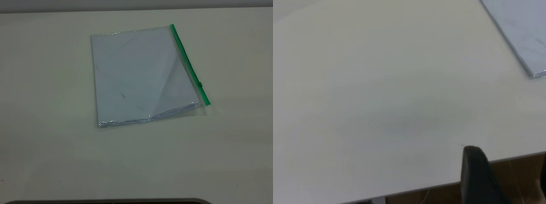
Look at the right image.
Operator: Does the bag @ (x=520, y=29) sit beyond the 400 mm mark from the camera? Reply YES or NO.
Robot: YES
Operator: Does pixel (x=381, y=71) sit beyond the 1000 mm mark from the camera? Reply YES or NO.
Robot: NO
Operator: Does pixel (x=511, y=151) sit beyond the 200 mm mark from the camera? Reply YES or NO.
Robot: YES
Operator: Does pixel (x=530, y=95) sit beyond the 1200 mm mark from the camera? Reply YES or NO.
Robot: NO
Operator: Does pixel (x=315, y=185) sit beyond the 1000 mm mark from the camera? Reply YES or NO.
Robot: NO
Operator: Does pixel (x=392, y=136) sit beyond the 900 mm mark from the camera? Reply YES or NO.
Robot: NO
